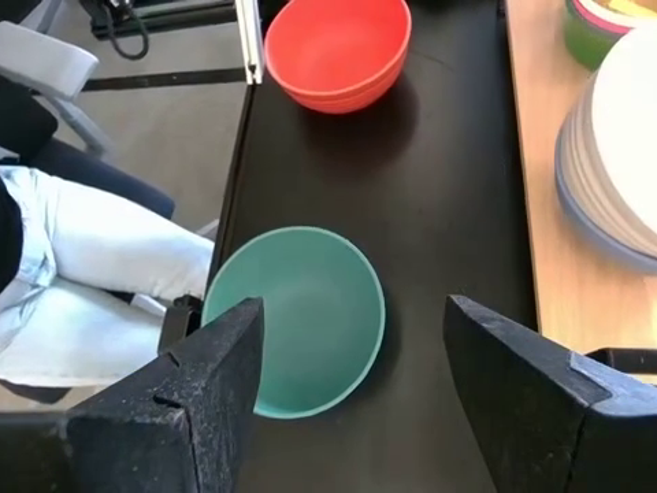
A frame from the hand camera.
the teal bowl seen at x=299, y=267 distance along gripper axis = 10.8 in
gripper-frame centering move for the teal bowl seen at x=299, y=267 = left 1.3 in, down 4.0 in
